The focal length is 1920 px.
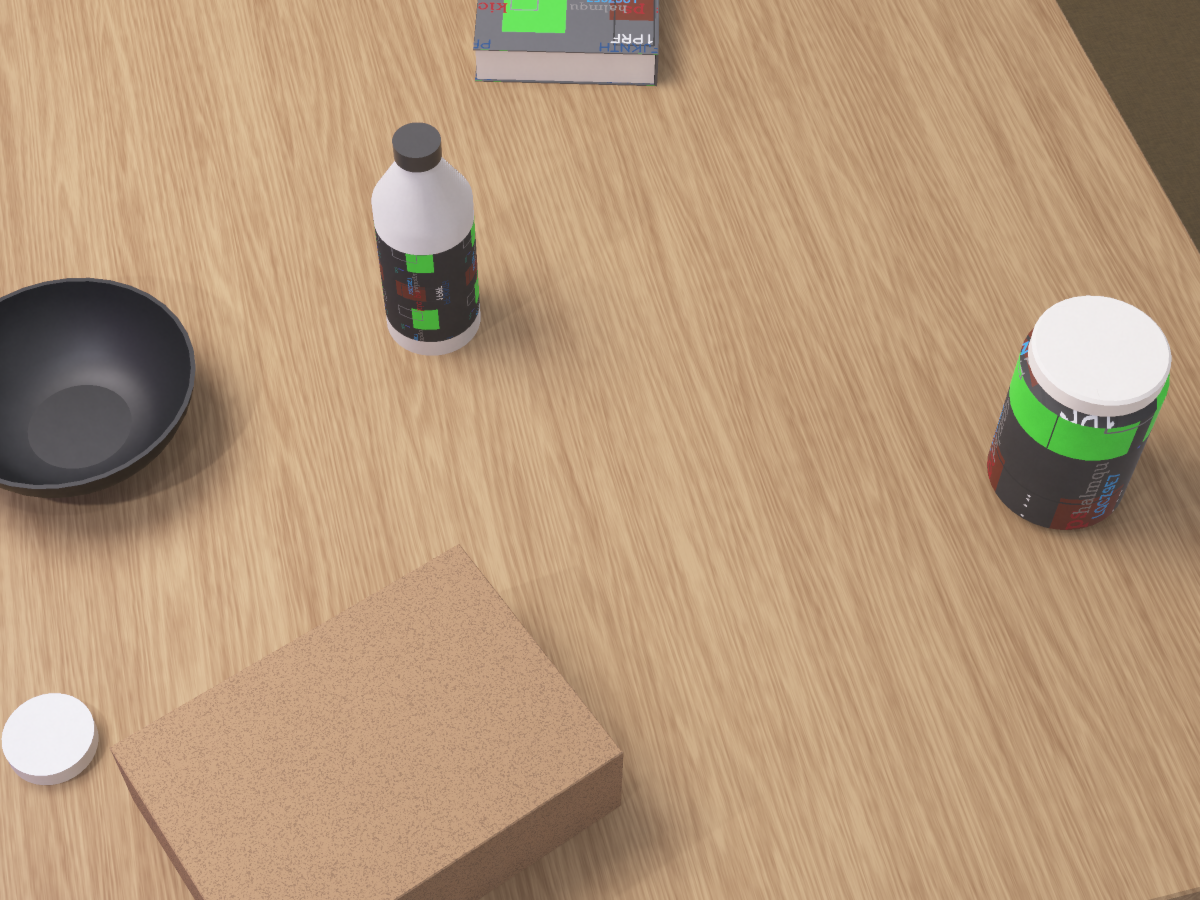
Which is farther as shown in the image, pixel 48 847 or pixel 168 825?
pixel 48 847

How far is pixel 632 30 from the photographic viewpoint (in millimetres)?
1437

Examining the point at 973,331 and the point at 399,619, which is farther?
the point at 973,331

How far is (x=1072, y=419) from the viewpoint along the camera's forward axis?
3.709 ft

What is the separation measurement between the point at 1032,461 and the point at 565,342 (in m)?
0.328

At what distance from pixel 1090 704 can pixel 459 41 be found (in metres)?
0.695

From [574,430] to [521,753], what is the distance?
0.279 m

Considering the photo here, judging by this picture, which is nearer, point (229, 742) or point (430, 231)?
point (229, 742)

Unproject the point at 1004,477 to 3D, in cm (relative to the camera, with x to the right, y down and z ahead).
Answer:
(25.7, 1.7, 121.6)

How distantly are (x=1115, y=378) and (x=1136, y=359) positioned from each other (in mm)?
20

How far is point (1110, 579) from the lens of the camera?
1207 mm

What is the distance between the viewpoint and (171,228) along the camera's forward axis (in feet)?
4.475

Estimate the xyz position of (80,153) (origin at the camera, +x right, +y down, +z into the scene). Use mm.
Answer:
(-380, -217, 1404)

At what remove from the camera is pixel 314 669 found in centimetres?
108.4

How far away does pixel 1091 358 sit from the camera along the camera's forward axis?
1133 millimetres

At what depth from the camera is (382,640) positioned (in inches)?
43.12

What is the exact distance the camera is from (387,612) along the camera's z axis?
1.106m
